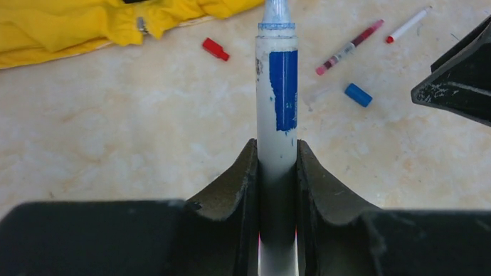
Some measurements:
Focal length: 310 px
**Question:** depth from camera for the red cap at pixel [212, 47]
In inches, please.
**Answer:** I'd say 14.2 inches.

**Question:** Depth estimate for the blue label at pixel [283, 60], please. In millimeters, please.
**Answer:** Approximately 99 millimeters.

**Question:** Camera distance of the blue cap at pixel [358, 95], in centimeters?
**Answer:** Close to 36.1 centimeters.

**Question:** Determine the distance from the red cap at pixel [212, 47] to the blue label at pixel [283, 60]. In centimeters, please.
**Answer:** It's about 27.9 centimeters.

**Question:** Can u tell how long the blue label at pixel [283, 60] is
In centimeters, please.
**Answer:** Estimated 2.6 centimeters.

